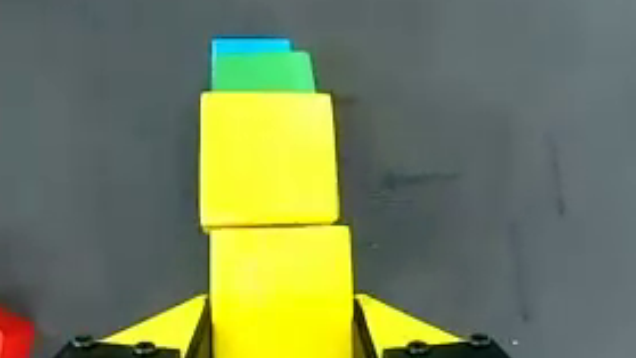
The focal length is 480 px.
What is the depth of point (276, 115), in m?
0.108
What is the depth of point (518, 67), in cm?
22.2
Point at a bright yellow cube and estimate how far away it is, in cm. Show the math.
Location: (267, 144)
Opposite edges: (202, 161), (334, 154)
Size in pixels = √((334 − 202)² + (161 − 154)²) = 132 px
Physical size ≈ 2.9 cm
Depth = focal length × physical size / size in pixels = 480 × 2.9 / 132 = 10.5 cm
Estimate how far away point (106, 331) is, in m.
0.161
